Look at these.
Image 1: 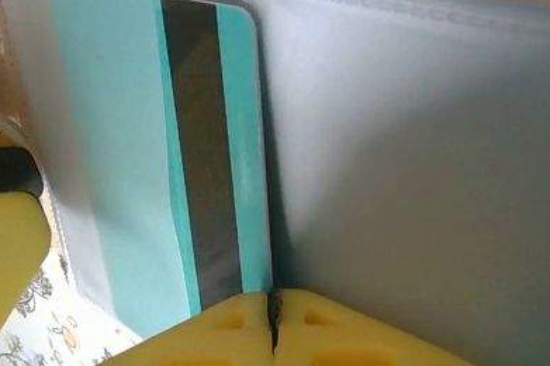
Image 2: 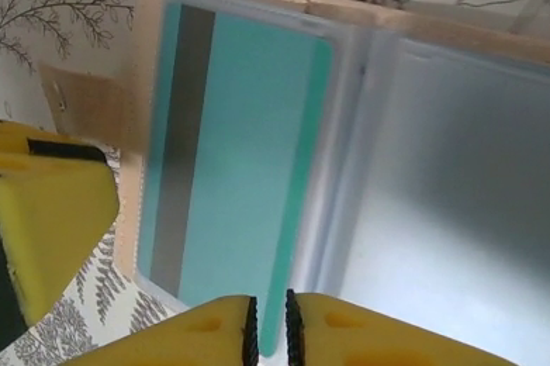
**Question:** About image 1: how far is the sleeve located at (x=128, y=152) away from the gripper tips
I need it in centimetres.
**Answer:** 4.2 centimetres

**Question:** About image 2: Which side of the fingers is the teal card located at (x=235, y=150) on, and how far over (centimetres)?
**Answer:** Left 0.9 centimetres

